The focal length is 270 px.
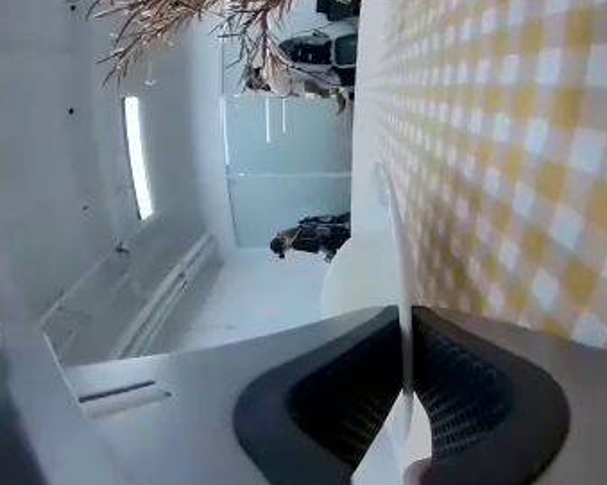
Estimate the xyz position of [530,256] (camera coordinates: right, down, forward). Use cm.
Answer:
(7.3, 0.9, 7.0)

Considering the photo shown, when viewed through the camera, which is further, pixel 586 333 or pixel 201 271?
pixel 201 271

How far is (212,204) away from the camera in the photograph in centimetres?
409.7

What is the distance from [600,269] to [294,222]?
13.369 ft

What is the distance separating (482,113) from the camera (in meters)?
0.086

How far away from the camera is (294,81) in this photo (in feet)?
6.486

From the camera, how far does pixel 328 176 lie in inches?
145.51

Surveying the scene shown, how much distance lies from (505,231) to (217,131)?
3991 mm

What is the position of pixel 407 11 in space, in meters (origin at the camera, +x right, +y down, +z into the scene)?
(0.077, -0.205, 0.172)

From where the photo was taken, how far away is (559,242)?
54 millimetres

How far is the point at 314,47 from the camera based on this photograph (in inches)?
72.64

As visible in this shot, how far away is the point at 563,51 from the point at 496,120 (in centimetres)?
4.0

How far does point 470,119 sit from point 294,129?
362.0 cm

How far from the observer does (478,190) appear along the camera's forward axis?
10.0 cm

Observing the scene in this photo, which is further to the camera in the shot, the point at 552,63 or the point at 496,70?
the point at 496,70

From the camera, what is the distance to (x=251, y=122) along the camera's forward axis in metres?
3.472

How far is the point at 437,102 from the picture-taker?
0.439 ft

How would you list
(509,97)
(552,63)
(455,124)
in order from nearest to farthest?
(552,63), (509,97), (455,124)

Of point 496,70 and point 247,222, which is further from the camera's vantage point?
point 247,222

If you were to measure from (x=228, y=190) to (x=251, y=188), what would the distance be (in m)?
0.338

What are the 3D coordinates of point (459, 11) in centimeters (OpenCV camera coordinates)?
(7.0, -11.7, 8.8)

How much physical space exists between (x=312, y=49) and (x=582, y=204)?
2347 mm

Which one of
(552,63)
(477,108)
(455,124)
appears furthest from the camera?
(455,124)
